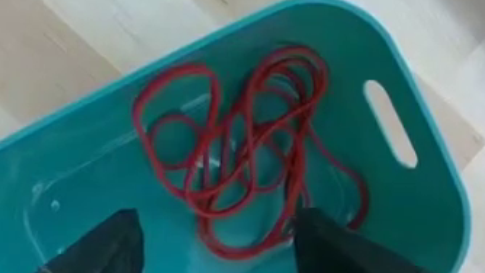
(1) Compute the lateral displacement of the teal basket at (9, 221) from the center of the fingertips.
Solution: Left 78 millimetres.
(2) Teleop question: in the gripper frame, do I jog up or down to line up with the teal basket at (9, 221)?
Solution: Down.
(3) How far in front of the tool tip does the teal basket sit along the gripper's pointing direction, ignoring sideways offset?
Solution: 68 millimetres.
